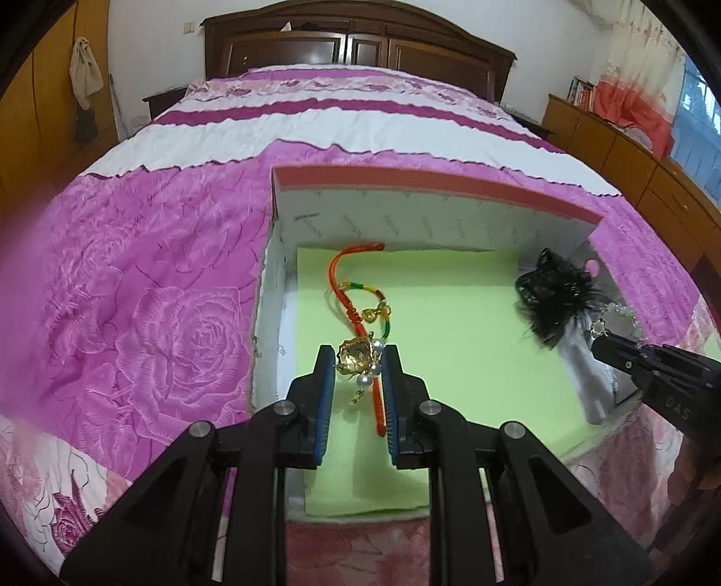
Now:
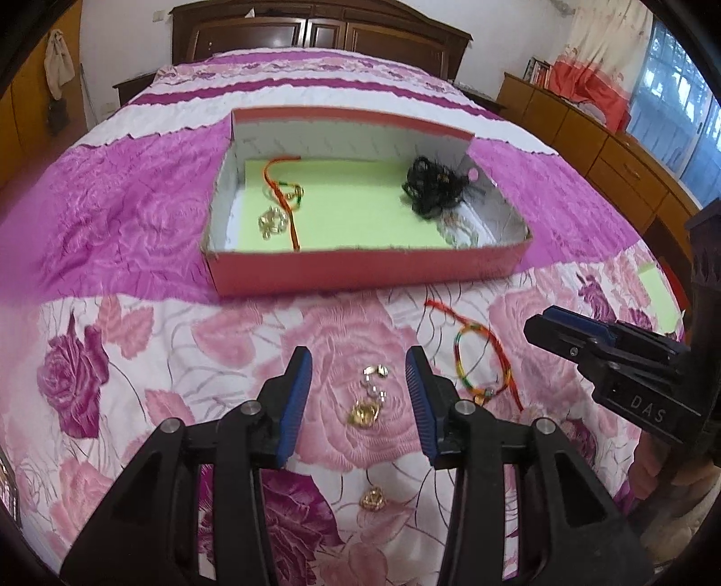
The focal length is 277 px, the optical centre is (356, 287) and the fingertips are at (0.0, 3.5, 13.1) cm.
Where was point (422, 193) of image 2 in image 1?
[542, 302]
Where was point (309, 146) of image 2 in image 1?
[398, 229]
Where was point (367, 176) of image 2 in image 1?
[474, 273]
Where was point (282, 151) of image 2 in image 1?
[357, 235]
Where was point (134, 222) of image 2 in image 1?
[133, 337]
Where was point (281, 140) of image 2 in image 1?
[354, 218]
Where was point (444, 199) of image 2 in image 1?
[570, 312]
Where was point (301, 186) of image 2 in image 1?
[385, 296]
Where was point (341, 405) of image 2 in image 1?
out of view
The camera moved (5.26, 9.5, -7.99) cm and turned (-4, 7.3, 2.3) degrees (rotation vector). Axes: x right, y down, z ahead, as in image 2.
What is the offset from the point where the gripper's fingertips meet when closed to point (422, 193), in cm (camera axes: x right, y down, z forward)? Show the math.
In image 1: (542, 302)
Lens distortion: too large to triangulate
Depth ≈ 26.7 cm
Right of the camera ≈ 6.7 cm
Down from the camera ≈ -9.6 cm
Offset = (right, down, depth) − fingertips = (6.7, -9.6, 26.7) − (0.0, 3.5, 13.1) = (6.7, -13.1, 13.6) cm
Between the fingers? no
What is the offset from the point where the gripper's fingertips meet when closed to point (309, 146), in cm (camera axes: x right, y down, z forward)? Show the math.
In image 1: (398, 229)
Lens distortion: too large to triangulate
Depth ≈ 26.0 cm
Right of the camera ≈ -4.9 cm
Down from the camera ≈ -14.7 cm
Offset = (right, down, depth) − fingertips = (-4.9, -14.7, 26.0) − (0.0, 3.5, 13.1) = (-4.9, -18.2, 12.9) cm
Between the fingers? no
